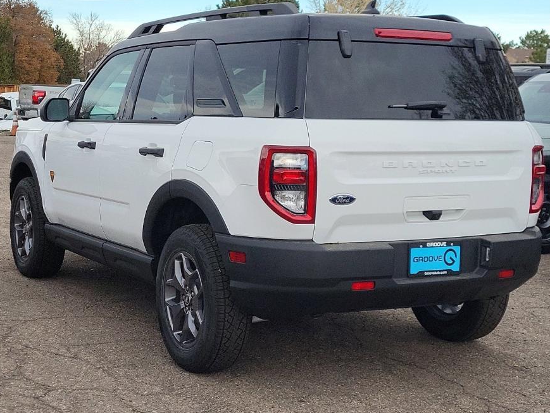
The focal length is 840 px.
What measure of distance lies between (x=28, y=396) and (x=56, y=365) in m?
0.48

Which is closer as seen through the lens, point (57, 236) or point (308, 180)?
point (308, 180)

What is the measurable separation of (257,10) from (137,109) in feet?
3.66

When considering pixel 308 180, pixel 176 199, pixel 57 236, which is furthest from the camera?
pixel 57 236

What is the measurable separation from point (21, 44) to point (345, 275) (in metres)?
70.6

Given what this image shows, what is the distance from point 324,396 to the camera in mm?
4322

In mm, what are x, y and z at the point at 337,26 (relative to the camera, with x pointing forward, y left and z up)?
(4181, -310, 898)

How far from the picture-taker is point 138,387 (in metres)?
4.40

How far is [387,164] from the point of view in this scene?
13.5 ft

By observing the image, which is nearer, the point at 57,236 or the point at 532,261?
the point at 532,261

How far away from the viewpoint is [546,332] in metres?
5.69

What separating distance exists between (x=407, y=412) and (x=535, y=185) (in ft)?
4.78

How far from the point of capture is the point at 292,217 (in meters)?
3.95

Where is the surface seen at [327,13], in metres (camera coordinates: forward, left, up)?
(4.37, -0.27, 1.01)

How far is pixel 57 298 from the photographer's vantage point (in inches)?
246

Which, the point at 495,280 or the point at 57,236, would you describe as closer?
the point at 495,280

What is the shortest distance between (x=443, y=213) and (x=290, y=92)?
1.00 m

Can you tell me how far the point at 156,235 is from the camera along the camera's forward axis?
504cm

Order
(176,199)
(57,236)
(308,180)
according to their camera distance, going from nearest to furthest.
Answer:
(308,180), (176,199), (57,236)

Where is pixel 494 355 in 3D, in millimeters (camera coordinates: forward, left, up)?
(5127, -1344, -909)

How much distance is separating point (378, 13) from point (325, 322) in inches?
86.0

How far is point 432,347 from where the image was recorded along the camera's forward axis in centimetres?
526

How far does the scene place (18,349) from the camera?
4.96m
